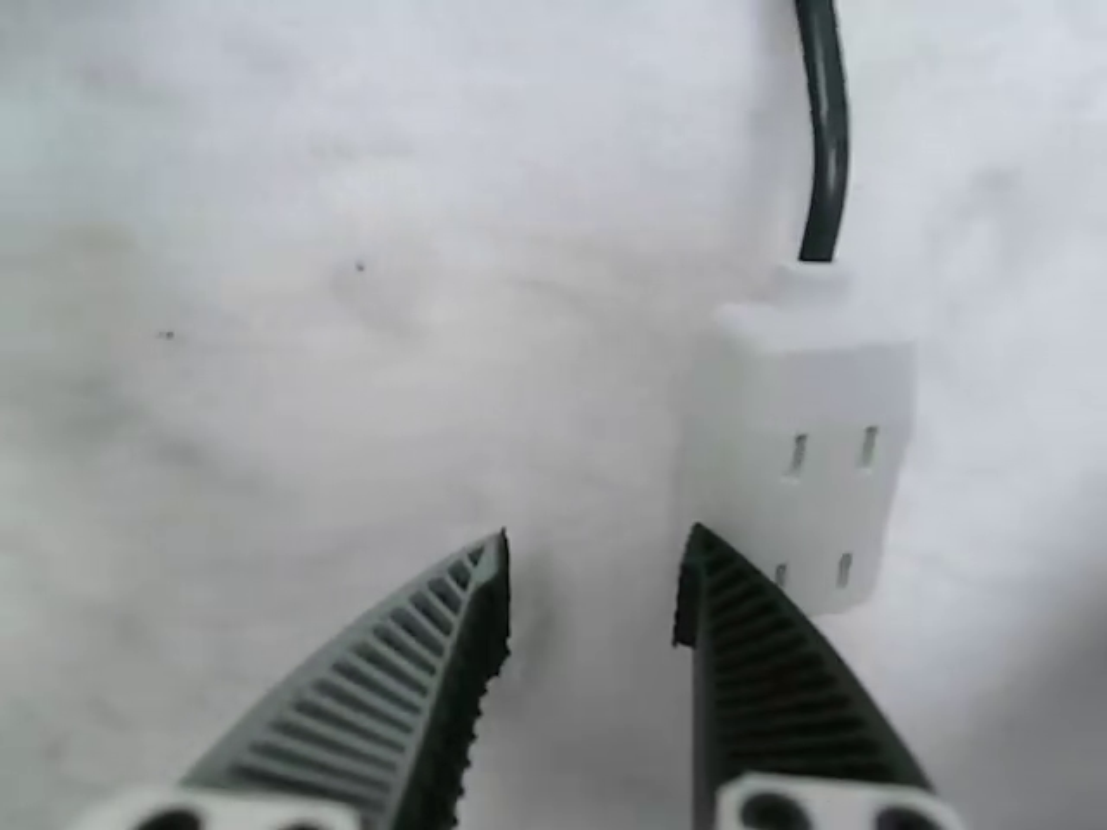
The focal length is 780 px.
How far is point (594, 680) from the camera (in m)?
0.157
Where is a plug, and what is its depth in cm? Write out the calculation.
Pixel: (801, 384)
Endpoints: (685, 408), (903, 458)
Size in pixels = √((903 - 685)² + (458 - 408)²) = 224 px
Real size ≈ 3.8 cm
Depth = focal length · real size / size in pixels = 780 · 3.8 / 224 = 13.2 cm
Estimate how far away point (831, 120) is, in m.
0.110
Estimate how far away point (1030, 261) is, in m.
0.122
